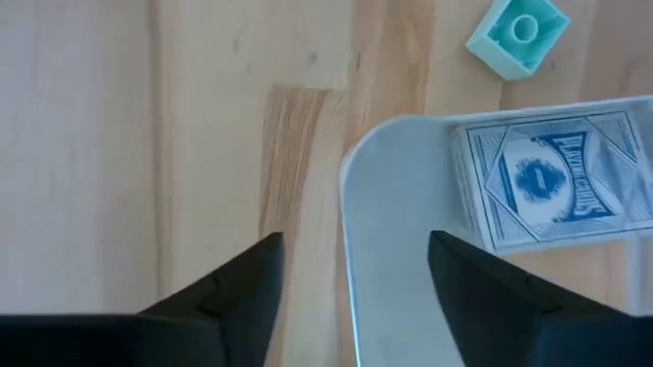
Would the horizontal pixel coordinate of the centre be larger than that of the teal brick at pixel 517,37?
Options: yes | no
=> no
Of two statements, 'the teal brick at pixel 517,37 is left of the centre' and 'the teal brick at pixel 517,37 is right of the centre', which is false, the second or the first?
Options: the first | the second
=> the first
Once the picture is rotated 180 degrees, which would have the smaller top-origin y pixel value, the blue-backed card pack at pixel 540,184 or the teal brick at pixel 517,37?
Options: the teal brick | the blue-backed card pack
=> the blue-backed card pack
